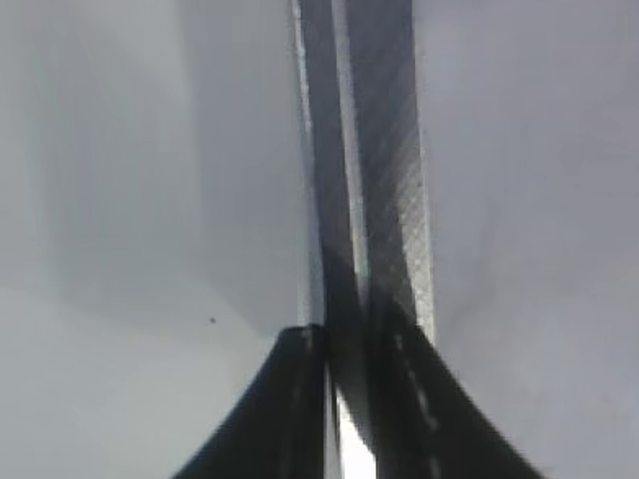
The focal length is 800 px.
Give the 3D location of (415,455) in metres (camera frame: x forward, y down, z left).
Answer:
(0.085, 0.022, -0.010)

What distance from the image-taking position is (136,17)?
125 millimetres

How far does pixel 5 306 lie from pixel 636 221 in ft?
0.366

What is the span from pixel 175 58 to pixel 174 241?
0.034 m

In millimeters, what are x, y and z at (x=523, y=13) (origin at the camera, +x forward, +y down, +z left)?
(124, -36, -32)

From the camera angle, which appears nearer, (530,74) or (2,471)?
(530,74)

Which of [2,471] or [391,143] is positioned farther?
[2,471]

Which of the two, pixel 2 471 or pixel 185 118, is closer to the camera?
pixel 185 118

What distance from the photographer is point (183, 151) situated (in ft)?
0.451

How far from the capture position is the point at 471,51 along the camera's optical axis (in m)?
0.126

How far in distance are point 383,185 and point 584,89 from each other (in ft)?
0.120

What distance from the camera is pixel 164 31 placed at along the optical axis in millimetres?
124

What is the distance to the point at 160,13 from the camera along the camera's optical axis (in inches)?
4.83

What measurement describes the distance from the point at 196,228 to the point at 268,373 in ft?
0.158

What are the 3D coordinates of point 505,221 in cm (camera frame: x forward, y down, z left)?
(13.8, -0.3, -3.2)

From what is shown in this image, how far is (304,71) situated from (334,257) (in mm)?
33

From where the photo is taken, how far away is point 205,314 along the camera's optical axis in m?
0.150

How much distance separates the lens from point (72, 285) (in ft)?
0.476

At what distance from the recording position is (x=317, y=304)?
14.5cm

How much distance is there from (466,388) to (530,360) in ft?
0.042

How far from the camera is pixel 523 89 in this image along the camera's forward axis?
12.9 cm
